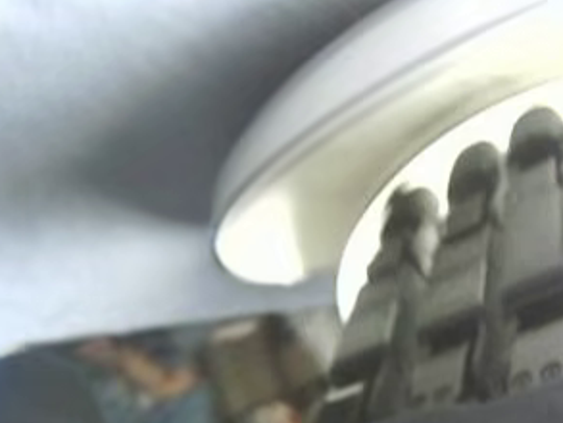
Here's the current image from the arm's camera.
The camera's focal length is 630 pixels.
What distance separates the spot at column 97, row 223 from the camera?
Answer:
About 22.7 cm
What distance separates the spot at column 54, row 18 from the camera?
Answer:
About 13.0 cm
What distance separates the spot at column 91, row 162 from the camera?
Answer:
About 18.6 cm
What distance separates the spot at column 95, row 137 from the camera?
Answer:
About 17.4 cm
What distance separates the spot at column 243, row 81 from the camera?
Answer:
About 17.1 cm
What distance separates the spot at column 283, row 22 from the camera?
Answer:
About 15.3 cm
